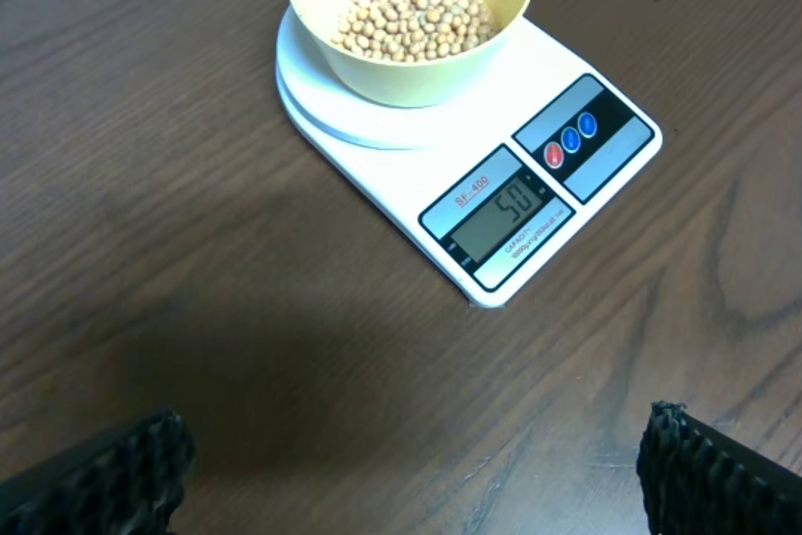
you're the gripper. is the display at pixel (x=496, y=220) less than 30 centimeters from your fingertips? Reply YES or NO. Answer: YES
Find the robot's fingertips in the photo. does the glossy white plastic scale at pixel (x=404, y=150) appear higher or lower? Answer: higher
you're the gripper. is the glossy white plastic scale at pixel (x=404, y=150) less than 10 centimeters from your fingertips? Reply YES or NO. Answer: NO
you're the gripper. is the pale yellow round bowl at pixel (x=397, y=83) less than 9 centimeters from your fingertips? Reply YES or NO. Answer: NO
